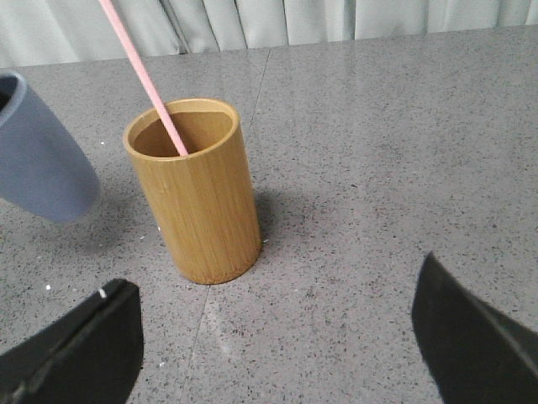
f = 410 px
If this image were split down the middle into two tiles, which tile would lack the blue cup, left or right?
Right
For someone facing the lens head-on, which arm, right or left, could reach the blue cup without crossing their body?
Right
